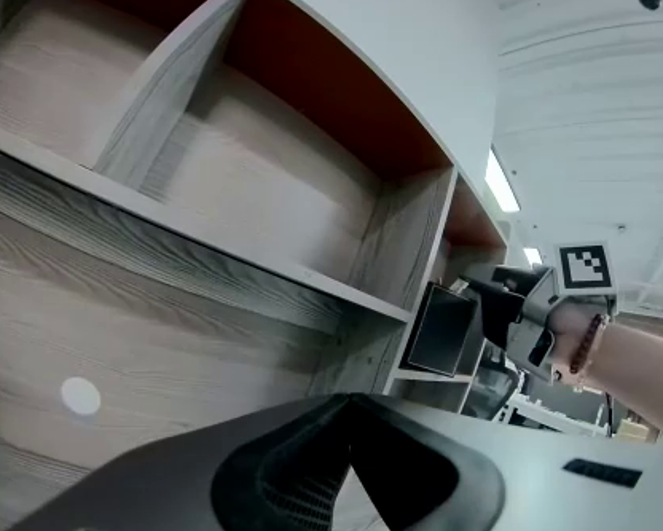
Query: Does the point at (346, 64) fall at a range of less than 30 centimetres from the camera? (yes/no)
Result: yes
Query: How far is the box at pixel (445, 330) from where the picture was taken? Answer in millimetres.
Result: It's roughly 302 millimetres from the lens.
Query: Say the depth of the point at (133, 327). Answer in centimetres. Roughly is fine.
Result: Close to 22 centimetres.
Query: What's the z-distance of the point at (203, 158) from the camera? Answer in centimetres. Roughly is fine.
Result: 25 centimetres from the camera.
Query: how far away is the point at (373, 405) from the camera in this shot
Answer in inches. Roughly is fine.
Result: Estimated at 3 inches.
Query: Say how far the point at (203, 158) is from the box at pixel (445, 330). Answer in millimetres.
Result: Roughly 373 millimetres.
